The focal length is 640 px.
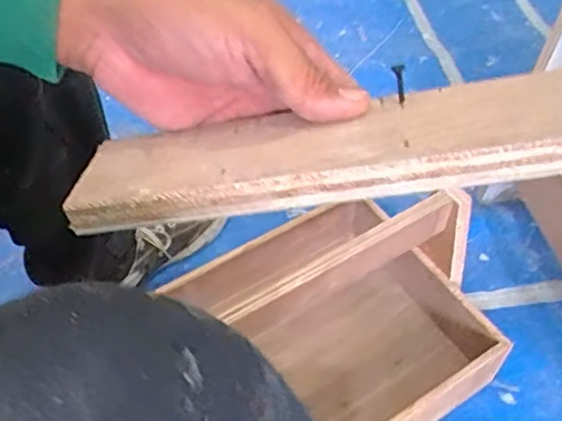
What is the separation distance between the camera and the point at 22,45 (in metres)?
0.308

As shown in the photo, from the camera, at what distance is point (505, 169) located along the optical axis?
0.889ft

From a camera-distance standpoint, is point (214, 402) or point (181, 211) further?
point (181, 211)

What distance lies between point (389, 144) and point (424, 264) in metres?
0.477

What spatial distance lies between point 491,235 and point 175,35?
68.0 centimetres

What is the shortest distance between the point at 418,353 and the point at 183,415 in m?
0.596

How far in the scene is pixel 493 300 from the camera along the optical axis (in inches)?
31.81

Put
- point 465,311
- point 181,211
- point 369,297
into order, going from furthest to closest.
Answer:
point 369,297 > point 465,311 > point 181,211

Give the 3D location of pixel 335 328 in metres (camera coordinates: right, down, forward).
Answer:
(0.067, 0.145, 0.792)

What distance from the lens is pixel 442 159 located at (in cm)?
27.1

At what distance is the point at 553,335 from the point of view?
0.767 m

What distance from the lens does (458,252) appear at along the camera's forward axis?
0.705 meters

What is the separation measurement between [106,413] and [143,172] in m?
0.164

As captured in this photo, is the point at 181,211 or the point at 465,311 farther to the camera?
the point at 465,311

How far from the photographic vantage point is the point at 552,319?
78.1 cm

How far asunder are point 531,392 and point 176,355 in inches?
25.43

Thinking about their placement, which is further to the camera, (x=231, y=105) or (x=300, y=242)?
(x=300, y=242)

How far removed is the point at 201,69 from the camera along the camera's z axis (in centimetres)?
29.8

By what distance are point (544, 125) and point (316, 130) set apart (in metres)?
0.103

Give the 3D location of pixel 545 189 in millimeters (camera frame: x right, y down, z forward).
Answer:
(284, -22, 692)

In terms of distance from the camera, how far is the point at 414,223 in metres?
0.637

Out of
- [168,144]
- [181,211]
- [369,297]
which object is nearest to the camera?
[181,211]

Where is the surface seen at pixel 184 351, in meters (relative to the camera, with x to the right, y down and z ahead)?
(-0.030, 0.044, 0.200)
